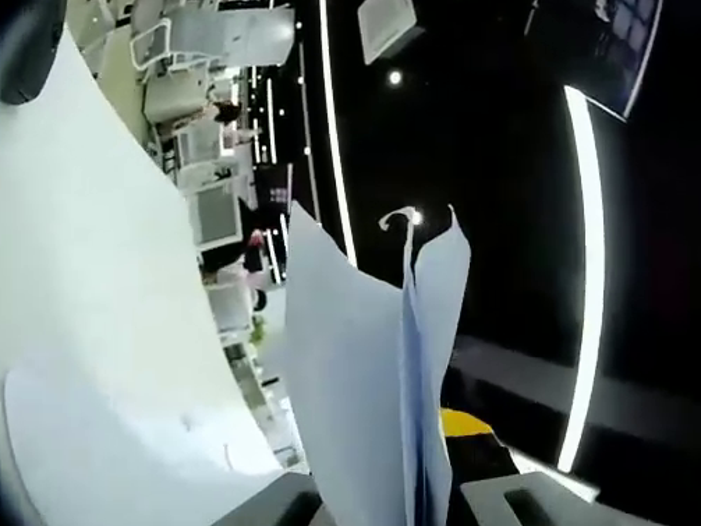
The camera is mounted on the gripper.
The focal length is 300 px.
Need depth of point [618, 67] from the camera.
around 0.29 m

Find the depth of point [456, 360].
around 3.09 m

Need depth of point [588, 229] from the camera.
around 1.27 m

